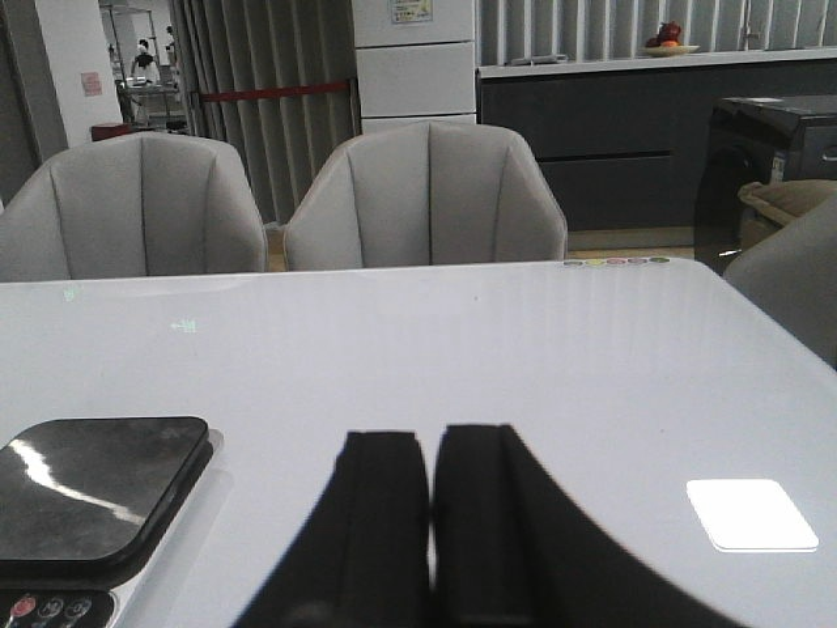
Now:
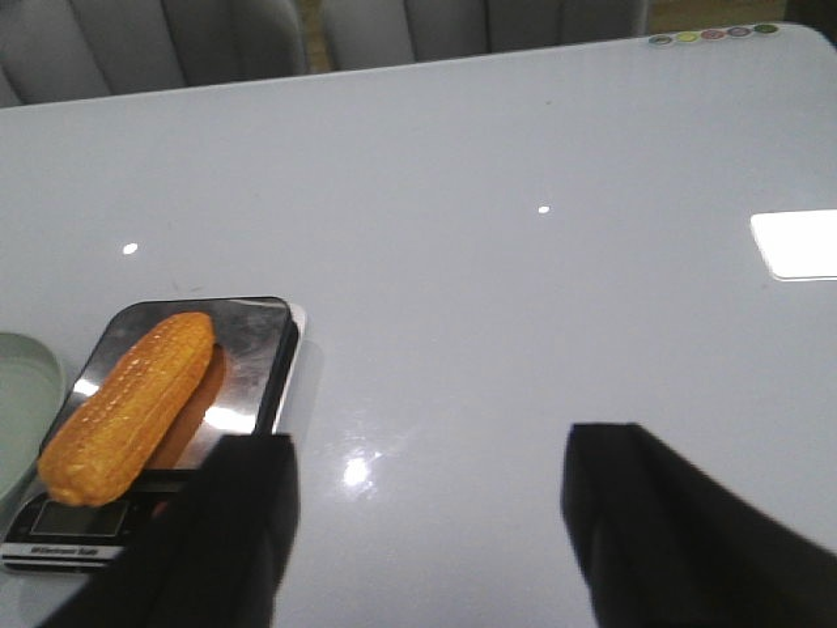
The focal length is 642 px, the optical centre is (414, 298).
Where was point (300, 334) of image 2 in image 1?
[213, 452]
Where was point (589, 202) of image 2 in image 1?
[507, 368]
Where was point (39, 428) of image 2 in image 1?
out of view
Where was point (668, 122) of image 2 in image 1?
[579, 317]
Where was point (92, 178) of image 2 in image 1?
[36, 336]
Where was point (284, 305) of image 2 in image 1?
[202, 423]
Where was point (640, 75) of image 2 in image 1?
[555, 285]
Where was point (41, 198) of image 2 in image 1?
out of view
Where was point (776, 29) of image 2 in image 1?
[668, 261]
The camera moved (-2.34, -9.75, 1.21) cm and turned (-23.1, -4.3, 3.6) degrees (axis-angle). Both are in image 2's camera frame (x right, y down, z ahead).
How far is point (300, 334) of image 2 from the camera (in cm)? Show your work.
Match in image 1: (213, 452)
Lens distortion: small
Corrected for the turn = (213, 452) rotated by (23.1, 4.3, -3.6) degrees = (270, 199)
Shift in y = 199 - 334 = -135 px
Pixels from centre = 199 - 298 = -99 px
Depth = (focal length × move down - pixels from centre × move ahead) / shift = (642 × (-9.75) - (-99) × 1.21) / (-135) = (-6259.5 - (-119.79)) / (-135) = -6139.71 / (-135) = 45.5 cm
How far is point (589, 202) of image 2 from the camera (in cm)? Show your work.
Match in image 1: (507, 368)
Lens distortion: small
Corrected for the turn = (507, 368) rotated by (23.1, 4.3, -3.6) degrees = (558, 94)
Shift in y = 94 - 202 = -108 px
Pixels from centre = 94 - 298 = -204 px
Depth = (focal length × move down - pixels from centre × move ahead) / shift = (642 × (-9.75) - (-204) × 1.21) / (-108) = (-6259.5 - (-246.84)) / (-108) = -6012.66 / (-108) = 55.7 cm
